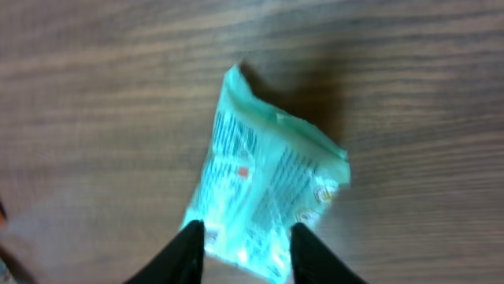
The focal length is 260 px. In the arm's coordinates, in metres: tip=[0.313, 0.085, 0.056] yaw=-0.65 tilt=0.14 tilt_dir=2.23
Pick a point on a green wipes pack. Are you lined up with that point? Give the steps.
Green wipes pack: pixel (276, 172)
Going straight down, the gripper lands at: (258, 187)
Error right in the image: about 0.008 m
Error up in the image: about 0.009 m
Image right, in the arm's axes = (cos(yaw), sin(yaw)) = (cos(-0.65), sin(-0.65)) = (0.796, -0.605)
Image up, in the arm's axes = (-sin(yaw), cos(yaw)) = (0.605, 0.796)
Move = error right * image right + error up * image up = 0.008 * (0.796, -0.605) + 0.009 * (0.605, 0.796) = (0.012, 0.002) m
Target = tip + move = (0.313, 0.085) + (0.012, 0.002) = (0.325, 0.087) m
Distance to move = sqrt(0.012^2 + 0.002^2) = 0.012 m
Lined up (within 0.02 m)? 0.012 < 0.02, so yes
